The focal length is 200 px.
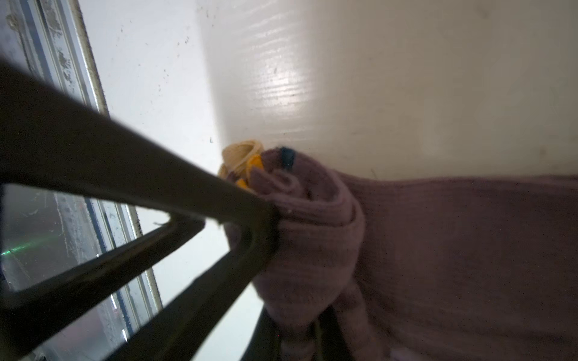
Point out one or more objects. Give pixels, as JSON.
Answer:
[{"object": "socks", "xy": [312, 250]}]

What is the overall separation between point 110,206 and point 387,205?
0.748 ft

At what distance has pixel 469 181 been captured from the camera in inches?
2.87

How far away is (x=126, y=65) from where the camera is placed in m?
0.14

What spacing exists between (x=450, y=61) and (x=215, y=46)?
102mm

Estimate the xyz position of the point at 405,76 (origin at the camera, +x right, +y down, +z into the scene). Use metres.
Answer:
(0.040, -0.034, 0.074)

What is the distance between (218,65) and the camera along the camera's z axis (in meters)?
0.10

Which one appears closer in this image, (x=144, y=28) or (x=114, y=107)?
(x=144, y=28)

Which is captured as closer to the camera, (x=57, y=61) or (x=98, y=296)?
(x=98, y=296)

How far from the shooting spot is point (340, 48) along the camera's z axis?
80mm

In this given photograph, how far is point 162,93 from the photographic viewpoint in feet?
0.41

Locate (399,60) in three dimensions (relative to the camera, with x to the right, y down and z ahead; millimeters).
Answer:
(38, -39, 74)

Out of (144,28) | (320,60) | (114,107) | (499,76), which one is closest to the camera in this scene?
(499,76)

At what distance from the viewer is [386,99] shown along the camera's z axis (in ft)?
0.26

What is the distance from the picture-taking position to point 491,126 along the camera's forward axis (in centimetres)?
6.8

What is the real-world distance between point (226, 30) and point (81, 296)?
0.374 feet

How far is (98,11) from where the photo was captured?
134 millimetres

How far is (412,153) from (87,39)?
0.23 m
